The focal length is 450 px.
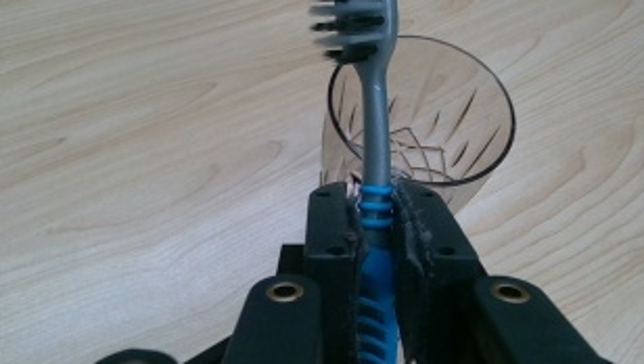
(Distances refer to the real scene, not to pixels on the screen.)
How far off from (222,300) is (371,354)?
163mm

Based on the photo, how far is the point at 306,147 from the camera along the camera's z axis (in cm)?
29.1

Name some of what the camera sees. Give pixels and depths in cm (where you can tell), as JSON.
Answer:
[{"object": "clear cut-glass mug", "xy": [425, 132]}, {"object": "light wooden bench", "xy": [90, 101], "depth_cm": 29.2}]

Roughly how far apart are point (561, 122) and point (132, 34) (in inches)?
12.27

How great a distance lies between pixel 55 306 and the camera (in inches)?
8.93

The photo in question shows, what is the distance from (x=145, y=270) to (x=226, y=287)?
4.4 centimetres

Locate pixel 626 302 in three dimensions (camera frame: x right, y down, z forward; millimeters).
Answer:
(176, 70, 257)

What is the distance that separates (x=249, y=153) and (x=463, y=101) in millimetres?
133

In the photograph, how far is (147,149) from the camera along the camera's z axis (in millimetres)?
278

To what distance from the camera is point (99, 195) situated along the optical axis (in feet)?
0.85

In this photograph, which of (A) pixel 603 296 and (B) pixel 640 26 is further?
(B) pixel 640 26

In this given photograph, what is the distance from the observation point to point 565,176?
29.8 cm

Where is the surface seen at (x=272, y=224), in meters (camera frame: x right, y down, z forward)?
(-0.028, 0.025, 0.261)

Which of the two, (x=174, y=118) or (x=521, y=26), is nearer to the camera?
(x=174, y=118)

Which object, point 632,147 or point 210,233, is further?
point 632,147

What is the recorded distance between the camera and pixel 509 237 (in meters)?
0.27

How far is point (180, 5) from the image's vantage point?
34.3 cm

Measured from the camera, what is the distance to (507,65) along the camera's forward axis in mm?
345
